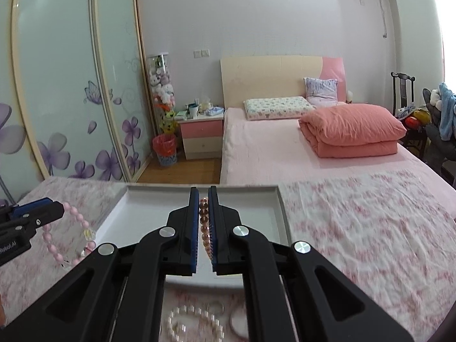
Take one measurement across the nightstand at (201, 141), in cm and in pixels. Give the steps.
Real size ≈ 47.0 cm
Opposite edges: (200, 114), (203, 158)
Size in pixels = √((203 - 200)² + (158 - 114)²) = 44 px
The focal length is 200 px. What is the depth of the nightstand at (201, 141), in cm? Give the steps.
Depth = focal length · real size / size in pixels = 200 · 47.0 / 44 = 213.6 cm
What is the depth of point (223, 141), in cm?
151.7
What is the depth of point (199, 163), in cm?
206.6
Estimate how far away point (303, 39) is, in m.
1.809
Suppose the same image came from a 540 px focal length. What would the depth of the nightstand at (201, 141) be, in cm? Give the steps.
Depth = focal length · real size / size in pixels = 540 · 47.0 / 44 = 576.8 cm
